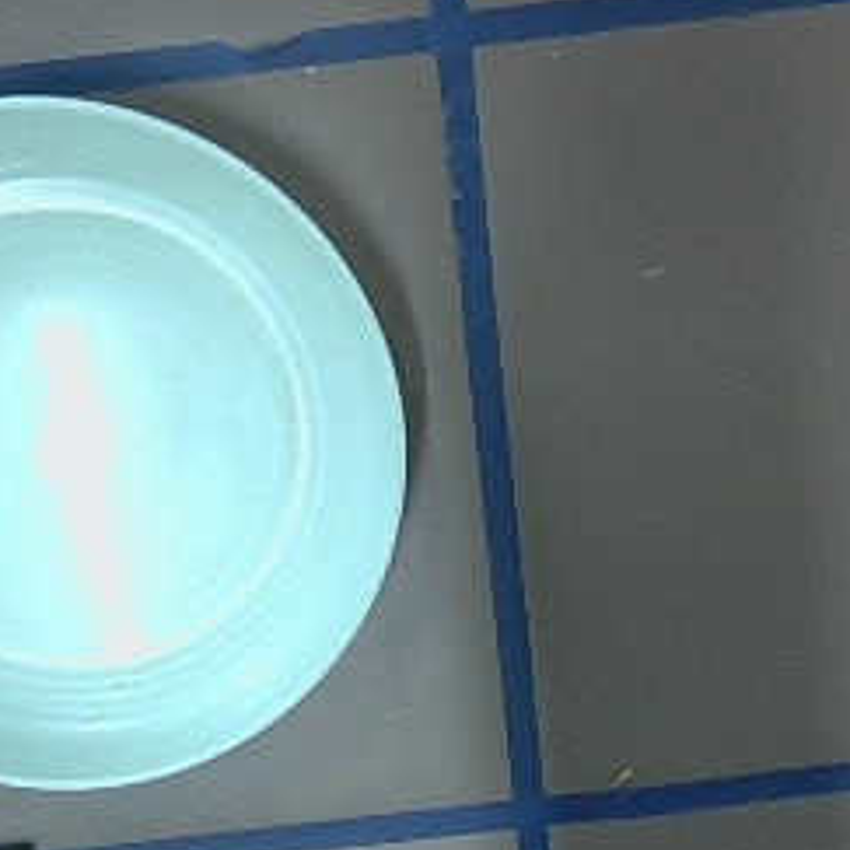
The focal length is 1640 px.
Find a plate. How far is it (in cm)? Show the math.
Position in the image: (54, 435)
Edge pixels: (50, 99), (50, 785)
Size in pixels = 785 - 99 = 686 px
Actual size ≈ 19.6 cm
Depth = focal length · actual size / size in pixels = 1640 · 19.6 / 686 = 46.9 cm
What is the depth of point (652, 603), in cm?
49.3
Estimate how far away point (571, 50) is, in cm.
45.5
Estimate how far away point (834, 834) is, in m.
0.512
